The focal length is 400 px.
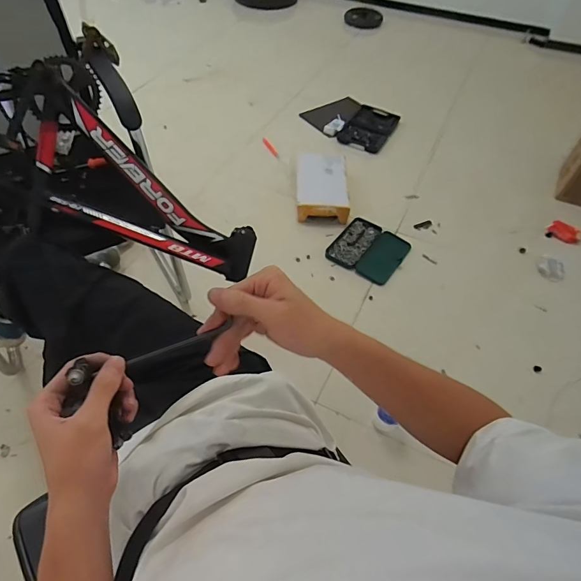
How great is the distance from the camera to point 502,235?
158.3 cm

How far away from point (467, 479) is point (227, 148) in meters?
1.813

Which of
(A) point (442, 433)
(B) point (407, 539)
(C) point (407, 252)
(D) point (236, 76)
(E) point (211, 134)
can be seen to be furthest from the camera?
(D) point (236, 76)

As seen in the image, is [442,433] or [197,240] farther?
[197,240]

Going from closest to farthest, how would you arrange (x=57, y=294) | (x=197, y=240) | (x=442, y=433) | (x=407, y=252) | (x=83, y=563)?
(x=83, y=563) → (x=442, y=433) → (x=57, y=294) → (x=197, y=240) → (x=407, y=252)

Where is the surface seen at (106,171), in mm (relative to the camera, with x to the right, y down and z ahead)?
(-457, -291, 967)

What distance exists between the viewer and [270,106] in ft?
7.056

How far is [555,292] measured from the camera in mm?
1444

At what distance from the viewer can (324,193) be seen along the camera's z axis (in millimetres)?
1555

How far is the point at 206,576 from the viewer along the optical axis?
0.267m

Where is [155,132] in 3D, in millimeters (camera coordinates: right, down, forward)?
(-658, -755, 1921)

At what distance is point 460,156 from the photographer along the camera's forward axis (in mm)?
1728

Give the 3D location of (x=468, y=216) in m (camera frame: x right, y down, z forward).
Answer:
(0.683, -0.282, 1.625)

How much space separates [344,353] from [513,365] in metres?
1.047

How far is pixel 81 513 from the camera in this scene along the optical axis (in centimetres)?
28.5

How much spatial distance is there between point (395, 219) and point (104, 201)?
1.095 meters

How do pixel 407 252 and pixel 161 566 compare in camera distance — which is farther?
pixel 407 252

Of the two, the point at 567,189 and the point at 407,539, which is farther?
the point at 567,189

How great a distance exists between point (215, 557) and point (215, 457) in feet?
0.351

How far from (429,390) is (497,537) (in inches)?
6.91

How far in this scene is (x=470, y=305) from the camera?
4.500 feet

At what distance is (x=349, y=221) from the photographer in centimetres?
160.6

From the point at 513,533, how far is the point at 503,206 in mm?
1628
